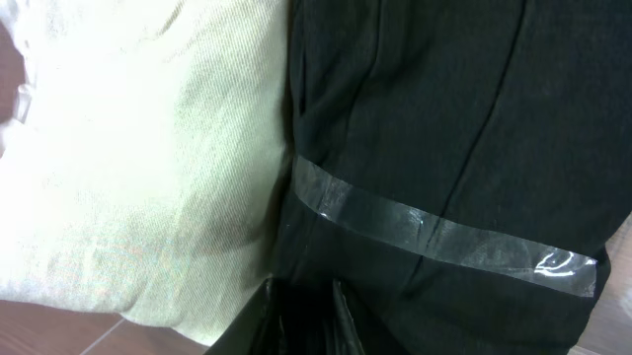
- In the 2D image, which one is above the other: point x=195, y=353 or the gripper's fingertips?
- In the 2D image, the gripper's fingertips are above point x=195, y=353.
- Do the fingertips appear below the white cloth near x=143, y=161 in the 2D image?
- Yes.
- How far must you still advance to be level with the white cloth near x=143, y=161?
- The remaining forward travel before the fingers are even with the white cloth is 0.029 m.
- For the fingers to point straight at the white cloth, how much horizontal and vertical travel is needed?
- Centering the claw on the white cloth means moving it 0.058 m left and 0.031 m up.
